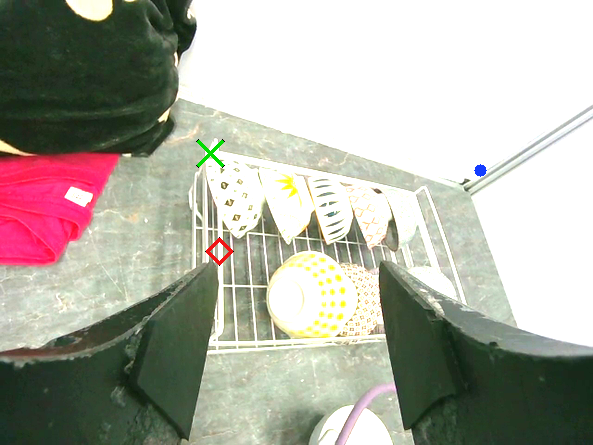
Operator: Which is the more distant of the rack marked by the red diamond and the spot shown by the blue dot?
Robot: The more distant is the spot shown by the blue dot.
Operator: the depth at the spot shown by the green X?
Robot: About 49.5cm.
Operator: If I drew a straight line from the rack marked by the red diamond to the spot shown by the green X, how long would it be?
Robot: 16.4cm
